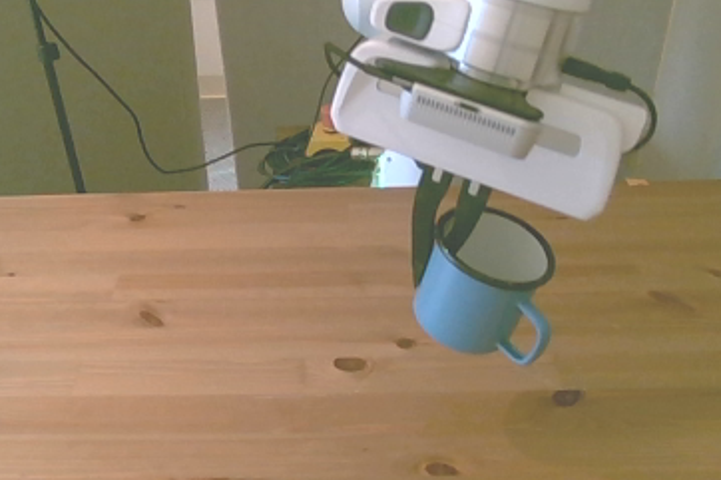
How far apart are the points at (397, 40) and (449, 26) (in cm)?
3.7
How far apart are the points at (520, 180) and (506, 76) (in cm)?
7.8
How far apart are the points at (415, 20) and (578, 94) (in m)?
0.117
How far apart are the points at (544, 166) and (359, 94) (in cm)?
13.5
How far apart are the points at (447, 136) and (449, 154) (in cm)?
1.3
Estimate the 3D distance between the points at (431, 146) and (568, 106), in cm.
9.4
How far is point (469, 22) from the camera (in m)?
0.483
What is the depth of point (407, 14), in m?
0.502
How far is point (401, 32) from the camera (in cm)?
50.8
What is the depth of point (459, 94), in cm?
52.7
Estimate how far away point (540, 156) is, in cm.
52.0
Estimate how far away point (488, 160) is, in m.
0.534
